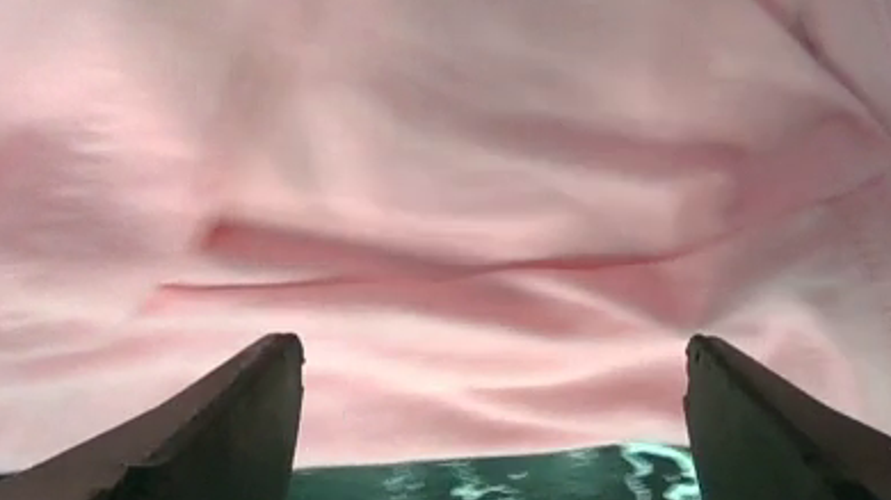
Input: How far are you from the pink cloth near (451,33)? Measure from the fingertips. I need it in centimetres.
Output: approx. 5.2 cm
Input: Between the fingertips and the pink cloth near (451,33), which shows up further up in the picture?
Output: the pink cloth near (451,33)
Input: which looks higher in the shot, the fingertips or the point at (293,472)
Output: the fingertips
